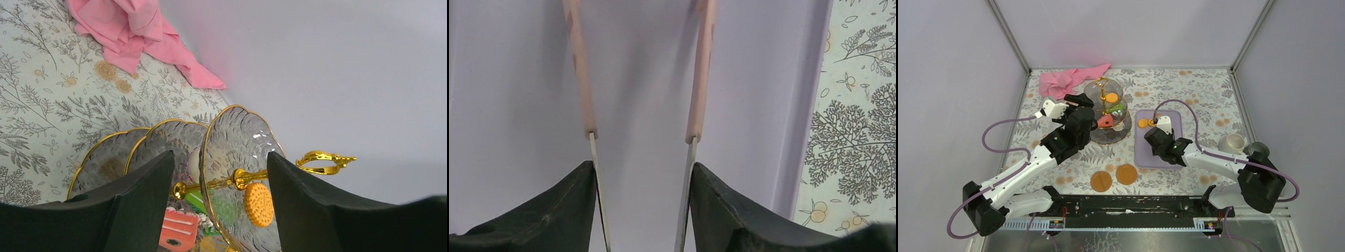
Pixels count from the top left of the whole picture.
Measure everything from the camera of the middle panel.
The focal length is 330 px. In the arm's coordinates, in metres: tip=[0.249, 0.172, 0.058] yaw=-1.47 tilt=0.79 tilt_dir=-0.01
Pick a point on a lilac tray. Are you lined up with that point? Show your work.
Lilac tray: at (500, 96)
Where the gripper would land if lowered vertically: (633, 152)
Gap right in the image ≈ -0.077 m
Gap up in the image ≈ 0.034 m
Image right, in the arm's axes = (cos(yaw), sin(yaw)) = (cos(-1.47), sin(-1.47)) = (0.101, -0.995)
Image up, in the arm's axes = (-sin(yaw), cos(yaw)) = (0.995, 0.101)
Move = gap right × image right + gap up × image up = -0.077 × (0.101, -0.995) + 0.034 × (0.995, 0.101) = (0.026, 0.080) m
Goal = tip + move = (0.249, 0.172) + (0.026, 0.080) = (0.275, 0.252) m
Length of the move = √(0.026² + 0.080²) = 0.084 m
Lined up (within 0.02 m)? 0.084 ≥ 0.02, so no
